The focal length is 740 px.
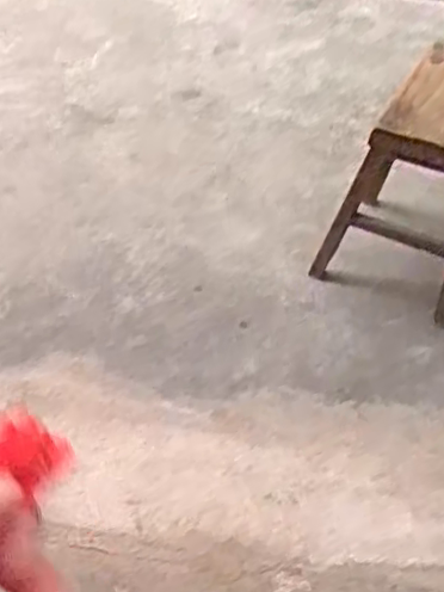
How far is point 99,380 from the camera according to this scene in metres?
1.124

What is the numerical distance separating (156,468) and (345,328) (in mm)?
440

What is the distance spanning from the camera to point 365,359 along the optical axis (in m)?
1.213

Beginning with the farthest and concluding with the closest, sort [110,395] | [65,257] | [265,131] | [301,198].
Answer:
[265,131]
[301,198]
[65,257]
[110,395]

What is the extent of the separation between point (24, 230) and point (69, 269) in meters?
0.165

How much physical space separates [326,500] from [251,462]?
0.371 feet

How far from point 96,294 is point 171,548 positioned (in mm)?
508

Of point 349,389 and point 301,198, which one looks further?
point 301,198

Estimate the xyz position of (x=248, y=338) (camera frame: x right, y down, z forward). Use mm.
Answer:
(43, 71, 1225)

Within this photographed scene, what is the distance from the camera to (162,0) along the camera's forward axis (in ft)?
7.199

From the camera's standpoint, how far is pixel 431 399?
1149 millimetres

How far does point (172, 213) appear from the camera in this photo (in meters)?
1.473

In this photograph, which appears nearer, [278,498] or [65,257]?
[278,498]

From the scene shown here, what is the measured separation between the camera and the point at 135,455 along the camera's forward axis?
99.5 centimetres

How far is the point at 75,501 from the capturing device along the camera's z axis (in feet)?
2.946

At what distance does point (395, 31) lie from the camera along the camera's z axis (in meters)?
2.109

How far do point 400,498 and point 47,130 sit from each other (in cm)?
110.1

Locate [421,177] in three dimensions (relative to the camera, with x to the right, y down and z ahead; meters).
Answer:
(0.380, -0.220, 1.537)

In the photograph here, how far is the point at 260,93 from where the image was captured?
186.2 centimetres

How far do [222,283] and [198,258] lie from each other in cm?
8.1

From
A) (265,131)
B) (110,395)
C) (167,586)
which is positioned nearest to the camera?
(167,586)

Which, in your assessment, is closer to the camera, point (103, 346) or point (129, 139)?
point (103, 346)

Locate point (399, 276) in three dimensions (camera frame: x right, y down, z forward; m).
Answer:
(0.300, -0.028, 1.331)
